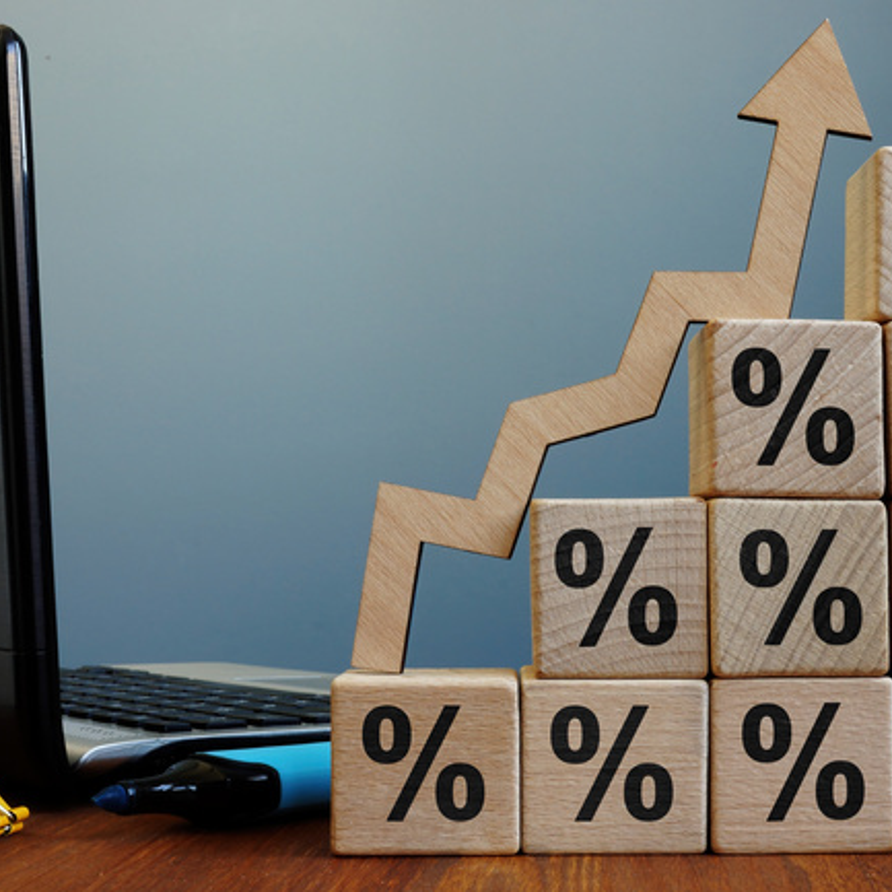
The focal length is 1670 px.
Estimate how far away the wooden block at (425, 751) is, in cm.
42.9
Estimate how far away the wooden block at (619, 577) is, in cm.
43.1
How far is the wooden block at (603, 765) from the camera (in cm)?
42.9
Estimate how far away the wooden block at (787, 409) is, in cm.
43.4
